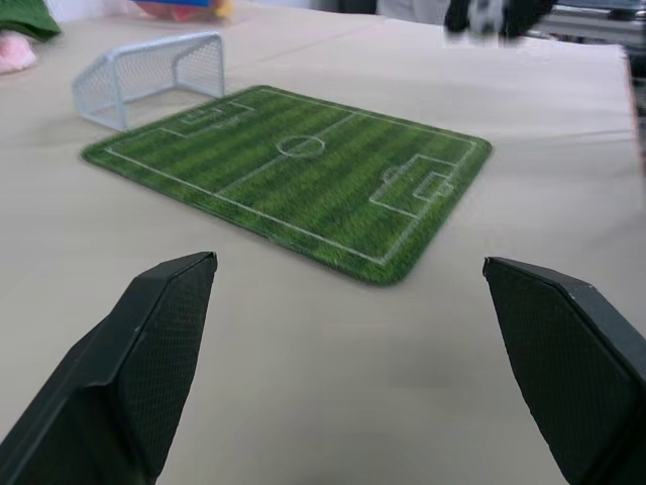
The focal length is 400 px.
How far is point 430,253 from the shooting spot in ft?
0.651

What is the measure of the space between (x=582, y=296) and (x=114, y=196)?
23.9 centimetres

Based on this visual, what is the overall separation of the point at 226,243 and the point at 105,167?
0.120 m

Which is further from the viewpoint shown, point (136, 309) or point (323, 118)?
point (323, 118)

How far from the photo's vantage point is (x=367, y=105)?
36.8 cm

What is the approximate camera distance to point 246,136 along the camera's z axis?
0.301 m

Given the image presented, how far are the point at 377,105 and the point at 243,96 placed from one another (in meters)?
0.125

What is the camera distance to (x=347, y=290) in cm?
17.6

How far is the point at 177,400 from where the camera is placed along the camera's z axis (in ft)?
0.244

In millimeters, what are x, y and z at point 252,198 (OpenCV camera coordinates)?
(-40, -26, 231)

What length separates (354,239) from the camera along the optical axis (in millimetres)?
202

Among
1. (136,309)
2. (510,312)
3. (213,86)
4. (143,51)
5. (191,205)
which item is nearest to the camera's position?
(136,309)

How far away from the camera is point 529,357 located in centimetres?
8.1

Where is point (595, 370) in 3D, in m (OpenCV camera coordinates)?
(0.043, 0.020, 0.063)

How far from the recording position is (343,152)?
28.5 cm

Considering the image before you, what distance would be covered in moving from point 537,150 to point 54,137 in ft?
1.211

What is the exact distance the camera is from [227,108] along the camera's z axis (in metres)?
0.348

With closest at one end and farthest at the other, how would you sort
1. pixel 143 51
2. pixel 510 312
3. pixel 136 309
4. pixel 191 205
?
pixel 136 309
pixel 510 312
pixel 191 205
pixel 143 51

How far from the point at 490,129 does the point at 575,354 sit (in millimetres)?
305

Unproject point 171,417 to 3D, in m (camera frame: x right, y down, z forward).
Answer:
(-0.028, 0.032, 0.072)

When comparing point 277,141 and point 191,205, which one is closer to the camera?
point 191,205

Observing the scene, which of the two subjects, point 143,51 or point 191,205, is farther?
point 143,51
